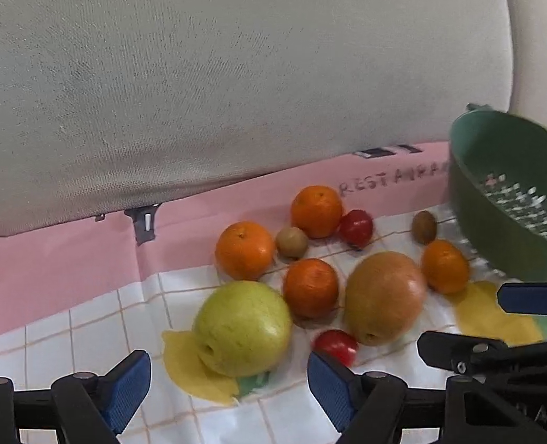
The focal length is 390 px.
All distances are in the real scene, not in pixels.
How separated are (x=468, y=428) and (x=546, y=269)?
0.269m

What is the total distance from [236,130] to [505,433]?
14.84 inches

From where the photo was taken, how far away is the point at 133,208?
404 millimetres

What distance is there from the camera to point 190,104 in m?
0.374

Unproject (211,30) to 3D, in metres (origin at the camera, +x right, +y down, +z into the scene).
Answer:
(-0.056, -0.191, 0.351)

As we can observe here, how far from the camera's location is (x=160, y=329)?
0.277 meters

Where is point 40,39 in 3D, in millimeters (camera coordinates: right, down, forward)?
(-218, -186, 302)

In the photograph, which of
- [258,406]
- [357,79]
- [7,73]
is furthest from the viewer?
[357,79]

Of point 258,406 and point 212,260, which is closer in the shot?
point 258,406

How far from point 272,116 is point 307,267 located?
0.630 feet

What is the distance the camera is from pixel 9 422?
0.198 ft

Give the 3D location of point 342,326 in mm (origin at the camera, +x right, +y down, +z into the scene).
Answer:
(54, 79, 290)

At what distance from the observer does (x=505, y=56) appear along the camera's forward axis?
1.529ft

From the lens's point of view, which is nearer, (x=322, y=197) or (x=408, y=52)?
(x=322, y=197)

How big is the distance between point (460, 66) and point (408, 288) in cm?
35.5

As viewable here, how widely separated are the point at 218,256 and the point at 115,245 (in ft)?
0.351

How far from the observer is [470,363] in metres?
0.149

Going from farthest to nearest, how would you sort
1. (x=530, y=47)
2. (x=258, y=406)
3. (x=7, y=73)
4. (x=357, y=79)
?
(x=530, y=47) > (x=357, y=79) > (x=7, y=73) > (x=258, y=406)

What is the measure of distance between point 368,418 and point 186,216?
31.2cm

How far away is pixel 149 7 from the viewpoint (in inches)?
12.83

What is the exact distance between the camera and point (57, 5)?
297 millimetres

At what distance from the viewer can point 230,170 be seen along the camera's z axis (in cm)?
42.1
